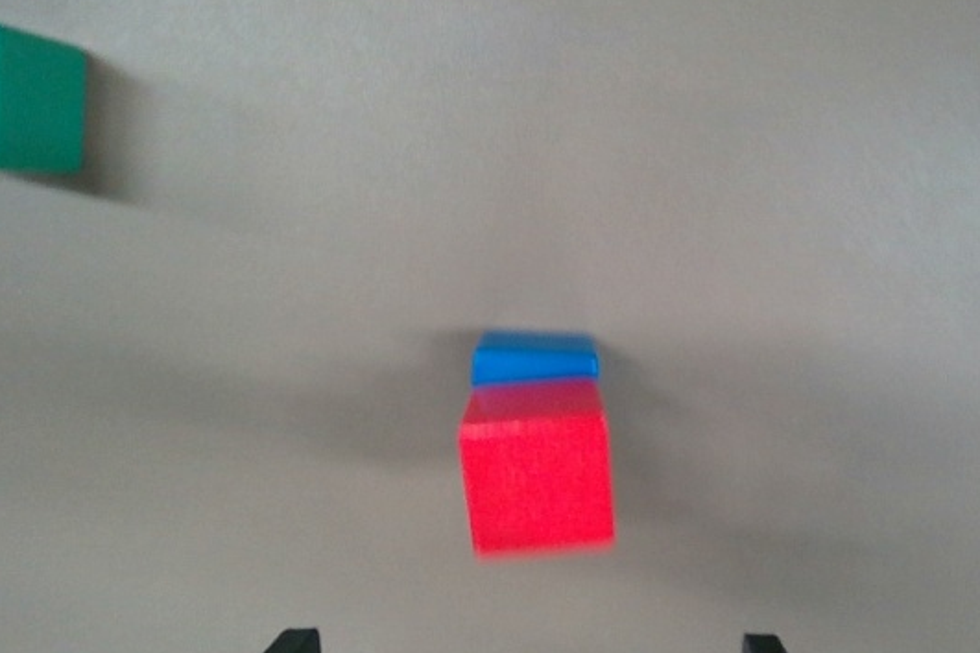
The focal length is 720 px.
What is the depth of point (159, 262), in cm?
30.4
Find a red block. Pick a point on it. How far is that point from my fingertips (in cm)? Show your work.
Where the fingertips would meet: pixel (539, 652), depth ≈ 16.4 cm
Red block: pixel (534, 439), depth ≈ 22.9 cm
Ahead = object depth − fingertip depth = 22.9 − 16.4 = 6.5 cm
Right of the fingertips ≈ -0.6 cm
Down from the fingertips ≈ -4.4 cm
Total distance = √(ahead² + right² + down²) = √(6.5² + (-0.6)² + (-4.4)²) = 7.9 cm
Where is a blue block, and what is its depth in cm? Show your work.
Location: (510, 356)
Edge pixels: (473, 357), (597, 357)
Apparent size = 597 − 473 = 124 px
Real size ≈ 4.8 cm
Distance from the camera = focal length × real size ÷ apparent size = 720 × 4.8 ÷ 124 = 27.9 cm
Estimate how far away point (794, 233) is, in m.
0.315
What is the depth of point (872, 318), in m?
0.326
